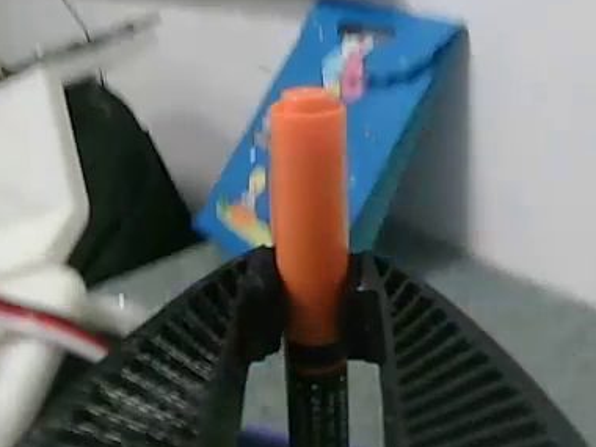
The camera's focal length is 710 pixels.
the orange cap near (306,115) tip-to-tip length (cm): 4.4
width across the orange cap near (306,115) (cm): 1.3
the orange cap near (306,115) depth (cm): 11.5
